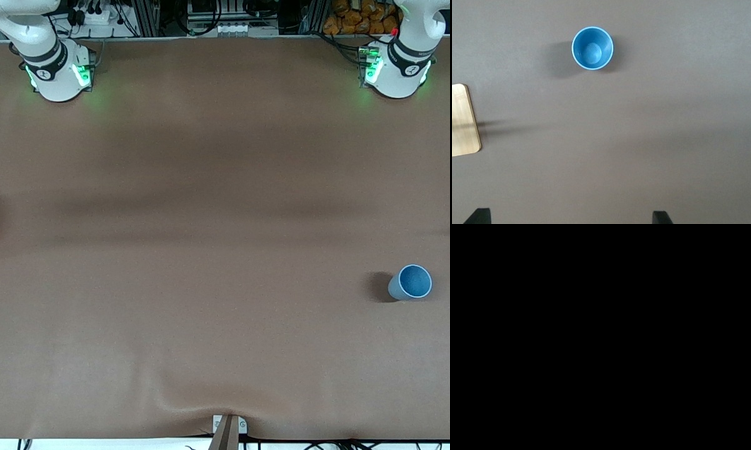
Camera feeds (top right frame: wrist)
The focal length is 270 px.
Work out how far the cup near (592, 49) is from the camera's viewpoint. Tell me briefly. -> Estimated at 62 centimetres.
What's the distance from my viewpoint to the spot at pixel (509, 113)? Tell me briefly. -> Maybe 62 centimetres.
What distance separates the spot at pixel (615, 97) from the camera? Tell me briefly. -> I'd estimate 64 centimetres.
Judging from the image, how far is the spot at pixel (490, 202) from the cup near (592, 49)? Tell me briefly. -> Estimated: 44 centimetres.
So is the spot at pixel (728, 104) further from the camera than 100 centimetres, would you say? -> No.
